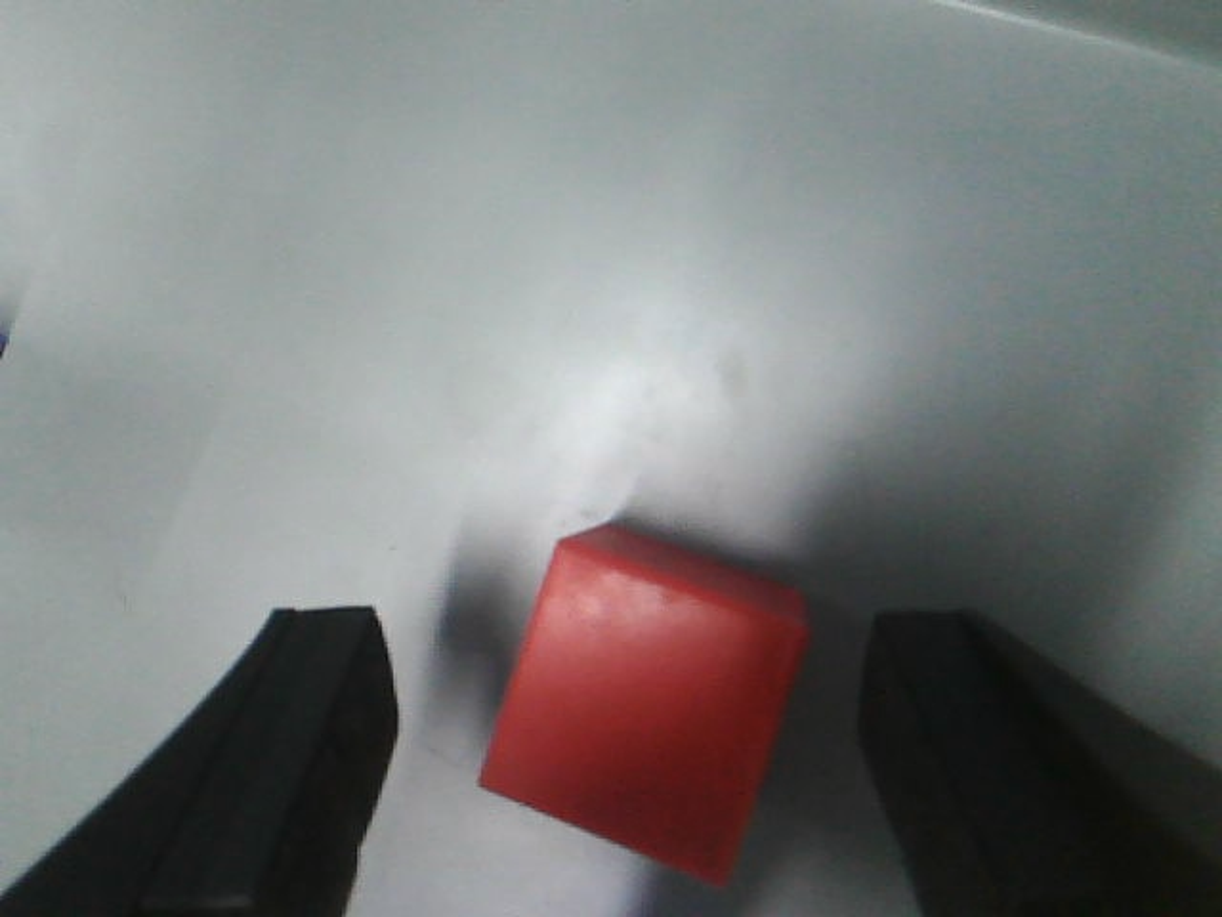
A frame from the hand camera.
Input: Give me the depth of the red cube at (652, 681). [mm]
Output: Roughly 117 mm from the viewpoint.
